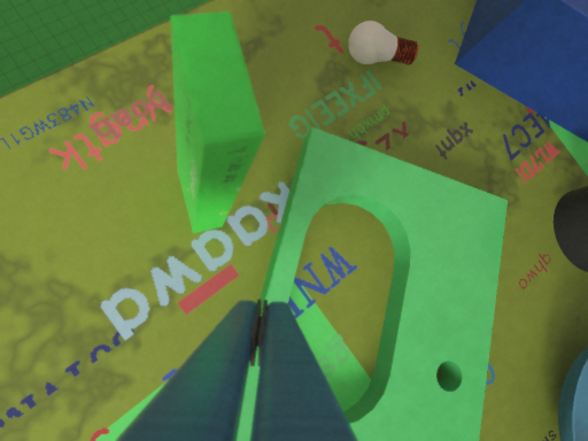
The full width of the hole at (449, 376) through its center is 1.3 cm.
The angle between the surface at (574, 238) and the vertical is 1 deg.
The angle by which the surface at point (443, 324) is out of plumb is 90 deg.
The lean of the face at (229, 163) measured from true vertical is 0 deg.
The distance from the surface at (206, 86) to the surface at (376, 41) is 14.1 cm.
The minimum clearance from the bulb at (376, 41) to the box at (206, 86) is 9.3 cm.
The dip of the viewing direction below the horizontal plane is 71 deg.
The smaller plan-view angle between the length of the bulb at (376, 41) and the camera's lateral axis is 3 deg.
